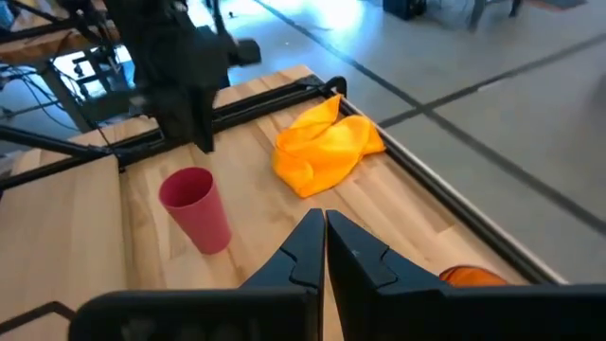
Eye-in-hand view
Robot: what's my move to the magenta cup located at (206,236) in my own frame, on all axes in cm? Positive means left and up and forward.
(15.1, -19.8, 29.8)
